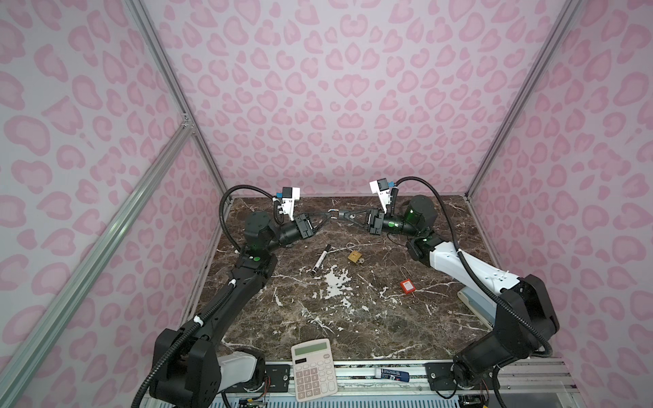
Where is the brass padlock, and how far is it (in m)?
(355, 256), 1.001 m
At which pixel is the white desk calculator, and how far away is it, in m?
(314, 376), 0.733 m
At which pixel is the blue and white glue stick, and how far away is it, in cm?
(387, 374), 73.6 cm
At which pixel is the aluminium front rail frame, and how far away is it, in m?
(541, 383), 0.739 m
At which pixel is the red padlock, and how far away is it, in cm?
(407, 286), 92.0 cm
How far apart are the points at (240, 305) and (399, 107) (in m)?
0.845
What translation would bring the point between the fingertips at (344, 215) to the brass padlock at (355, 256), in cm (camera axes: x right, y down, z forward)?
5.2, 15.9, 30.1
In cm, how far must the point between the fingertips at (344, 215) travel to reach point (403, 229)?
16.2
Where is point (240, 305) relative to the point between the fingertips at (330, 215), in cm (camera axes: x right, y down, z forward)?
-18.0, 18.6, -18.0
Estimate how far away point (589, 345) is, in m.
0.701
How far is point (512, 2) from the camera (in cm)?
72.0
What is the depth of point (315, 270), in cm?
96.5
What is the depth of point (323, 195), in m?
1.228
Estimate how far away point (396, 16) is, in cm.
74.6
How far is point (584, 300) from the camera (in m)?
0.710
